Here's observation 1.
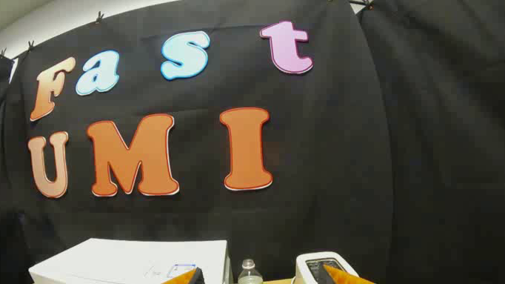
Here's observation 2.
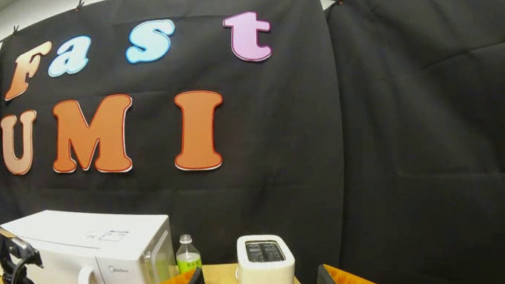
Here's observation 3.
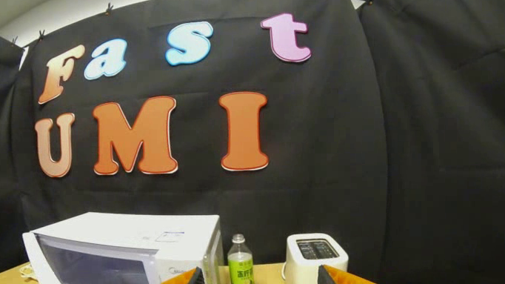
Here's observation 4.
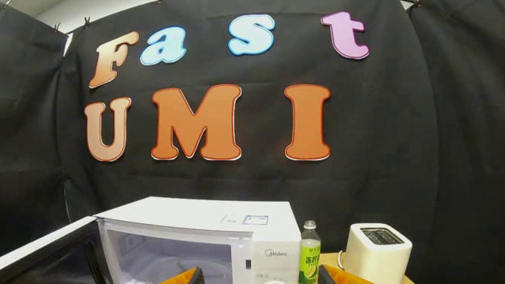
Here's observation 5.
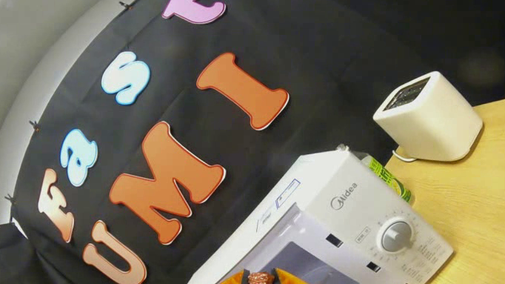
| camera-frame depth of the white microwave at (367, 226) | 21.6 cm. |
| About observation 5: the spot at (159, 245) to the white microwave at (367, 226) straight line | 78.9 cm. |
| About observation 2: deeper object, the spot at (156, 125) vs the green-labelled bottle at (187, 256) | The spot at (156, 125). |
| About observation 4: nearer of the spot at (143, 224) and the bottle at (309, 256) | The spot at (143, 224). |
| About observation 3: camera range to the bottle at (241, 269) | 50.3 cm. |
